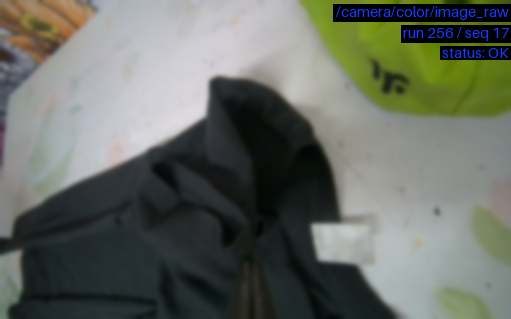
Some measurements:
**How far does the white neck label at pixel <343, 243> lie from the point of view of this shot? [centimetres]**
around 15.7cm

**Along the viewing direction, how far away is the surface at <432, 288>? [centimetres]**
around 13.5cm

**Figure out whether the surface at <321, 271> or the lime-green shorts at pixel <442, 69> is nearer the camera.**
the lime-green shorts at pixel <442, 69>

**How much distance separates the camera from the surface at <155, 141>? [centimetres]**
around 27.4cm

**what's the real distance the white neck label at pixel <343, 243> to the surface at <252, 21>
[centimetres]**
around 25.7cm

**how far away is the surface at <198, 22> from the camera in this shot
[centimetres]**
around 26.4cm

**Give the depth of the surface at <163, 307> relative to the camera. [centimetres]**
around 20.4cm

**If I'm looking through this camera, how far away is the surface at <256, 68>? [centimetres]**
around 21.6cm

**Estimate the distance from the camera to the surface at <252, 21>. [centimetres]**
around 22.5cm

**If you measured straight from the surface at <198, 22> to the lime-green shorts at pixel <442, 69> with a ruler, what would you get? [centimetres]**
around 29.3cm

